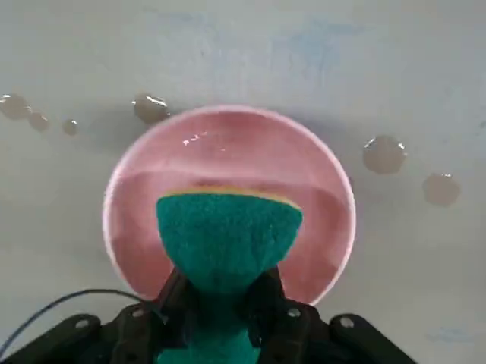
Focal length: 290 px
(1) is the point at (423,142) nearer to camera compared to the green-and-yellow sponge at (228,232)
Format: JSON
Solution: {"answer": false}
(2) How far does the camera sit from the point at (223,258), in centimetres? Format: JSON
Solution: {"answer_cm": 12.2}
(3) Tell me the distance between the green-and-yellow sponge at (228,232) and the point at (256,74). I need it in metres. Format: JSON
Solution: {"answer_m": 0.113}
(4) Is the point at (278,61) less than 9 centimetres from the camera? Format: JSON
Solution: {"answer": false}
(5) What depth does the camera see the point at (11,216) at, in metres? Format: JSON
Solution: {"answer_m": 0.214}
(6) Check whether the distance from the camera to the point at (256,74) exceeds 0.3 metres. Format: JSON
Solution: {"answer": false}
